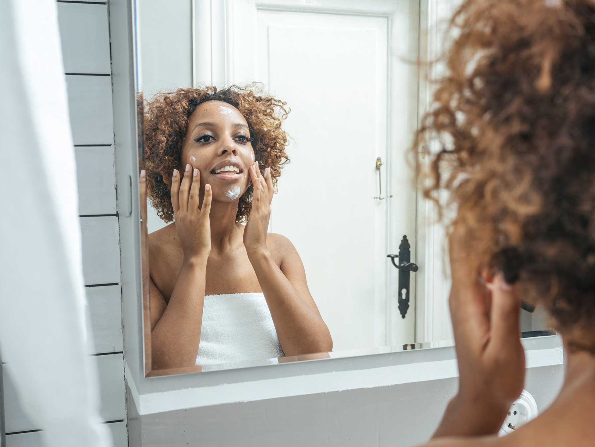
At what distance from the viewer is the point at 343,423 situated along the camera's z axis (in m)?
0.90

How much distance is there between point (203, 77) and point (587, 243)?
2.14 ft

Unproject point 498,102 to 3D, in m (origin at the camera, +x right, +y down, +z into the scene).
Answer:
(0.13, -0.08, 0.33)

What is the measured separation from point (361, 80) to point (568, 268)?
2.13 ft

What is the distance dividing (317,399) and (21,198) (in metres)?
0.66

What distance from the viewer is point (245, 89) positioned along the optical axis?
84cm

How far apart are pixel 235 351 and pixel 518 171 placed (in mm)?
631

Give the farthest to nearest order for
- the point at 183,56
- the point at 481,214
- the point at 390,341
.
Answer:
the point at 390,341, the point at 183,56, the point at 481,214

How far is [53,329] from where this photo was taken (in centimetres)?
36

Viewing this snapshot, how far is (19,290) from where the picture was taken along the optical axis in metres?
0.36

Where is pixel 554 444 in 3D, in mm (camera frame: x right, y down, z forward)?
(168, 145, 347)

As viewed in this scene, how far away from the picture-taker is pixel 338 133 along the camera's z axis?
2.94 ft

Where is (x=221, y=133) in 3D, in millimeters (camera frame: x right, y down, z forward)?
(-124, -147, 827)

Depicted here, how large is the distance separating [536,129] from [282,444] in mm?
723

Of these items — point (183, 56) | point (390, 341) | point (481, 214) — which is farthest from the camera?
point (390, 341)

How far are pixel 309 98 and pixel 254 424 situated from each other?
56cm

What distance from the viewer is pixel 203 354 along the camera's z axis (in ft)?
2.73

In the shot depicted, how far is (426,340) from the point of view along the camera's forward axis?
0.98m

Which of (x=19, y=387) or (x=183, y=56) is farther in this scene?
(x=183, y=56)

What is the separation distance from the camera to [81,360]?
0.37 metres

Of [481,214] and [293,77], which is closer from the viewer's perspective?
[481,214]

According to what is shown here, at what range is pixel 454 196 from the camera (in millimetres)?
375

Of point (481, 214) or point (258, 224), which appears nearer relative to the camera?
point (481, 214)
